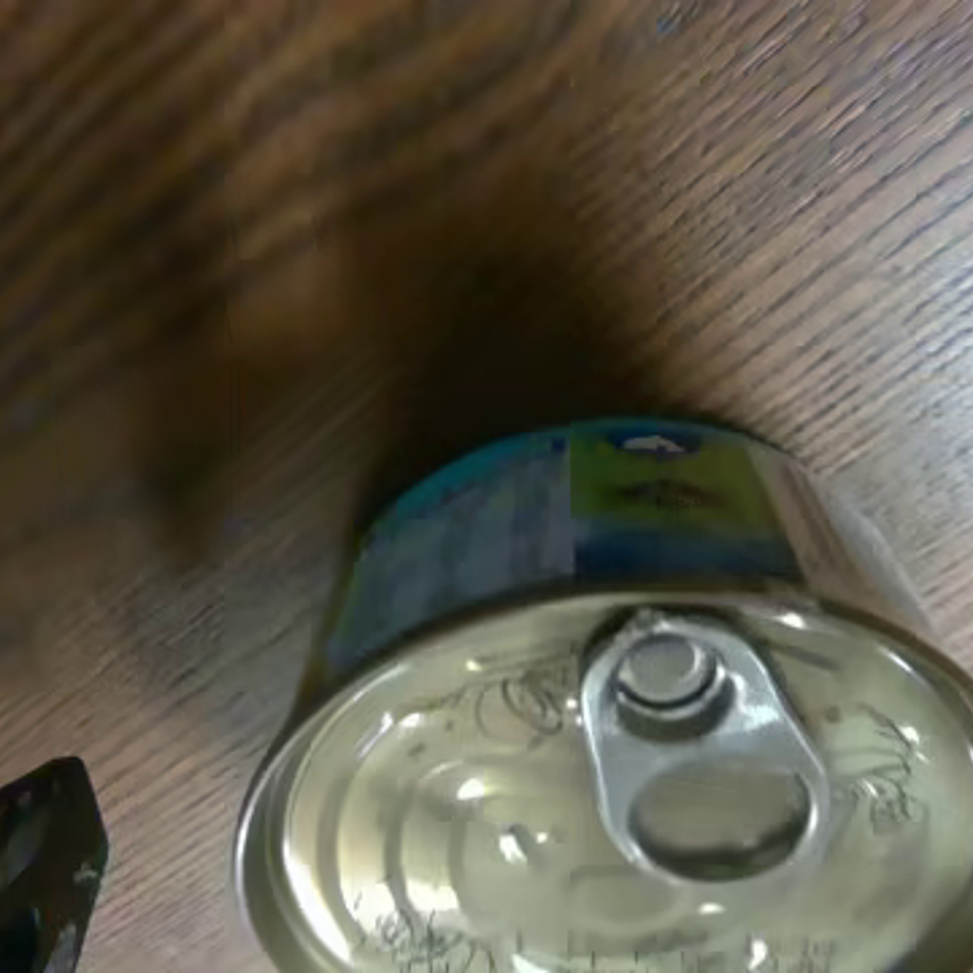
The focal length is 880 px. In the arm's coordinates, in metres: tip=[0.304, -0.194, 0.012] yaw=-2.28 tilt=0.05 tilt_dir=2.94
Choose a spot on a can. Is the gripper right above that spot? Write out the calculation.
Can: pixel (644, 760)
Where the gripper would land: (560, 805)
Error right in the picture ≈ 0.007 m
Error up in the picture ≈ 0.016 m
Picture right, in the arm's axes = (cos(yaw), sin(yaw)) = (cos(-2.28), sin(-2.28)) = (-0.651, -0.759)
Picture up, in the arm's axes = (-sin(yaw), cos(yaw)) = (0.759, -0.651)
Move = error right × picture right + error up × picture up = 0.007 × (-0.651, -0.759) + 0.016 × (0.759, -0.651) = (0.008, -0.016) m
Goal = tip + move = (0.304, -0.194) + (0.008, -0.016) = (0.312, -0.210) m
Distance to move = √(0.008² + (-0.016)²) = 0.018 m
Lined up (within 0.02 m)? 0.018 < 0.02, so yes
